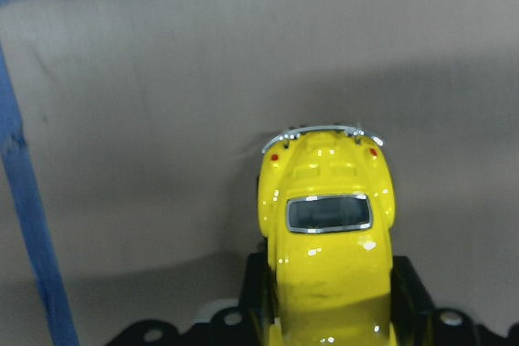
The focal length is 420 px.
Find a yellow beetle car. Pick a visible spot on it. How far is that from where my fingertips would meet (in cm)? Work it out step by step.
Where the fingertips would meet: pixel (327, 280), depth ≈ 16.0 cm
Yellow beetle car: pixel (325, 191), depth ≈ 13.4 cm
Forward = object depth − fingertip depth = 13.4 − 16.0 = -2.6 cm
Right of the fingertips ≈ -0.3 cm
Down from the fingertips ≈ -3.8 cm
Distance = √(forward² + right² + down²) = √((-2.6)² + (-0.3)² + (-3.8)²) = 4.6 cm
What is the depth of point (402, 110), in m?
0.156
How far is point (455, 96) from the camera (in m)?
0.157
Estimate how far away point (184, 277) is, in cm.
16.7
